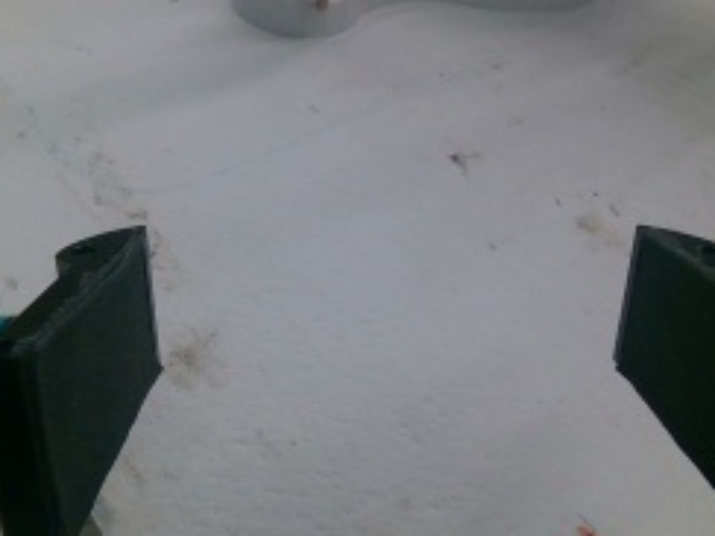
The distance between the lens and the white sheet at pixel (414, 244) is 20.6 cm.
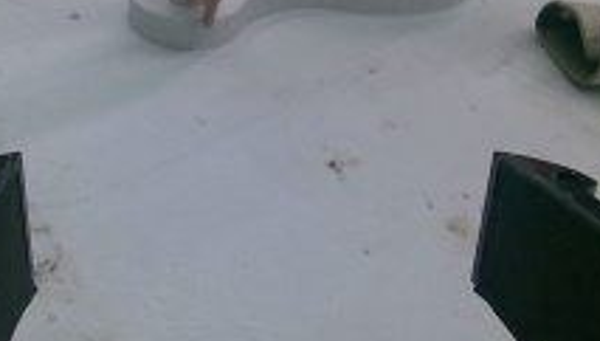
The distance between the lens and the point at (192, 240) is 20.9 cm.
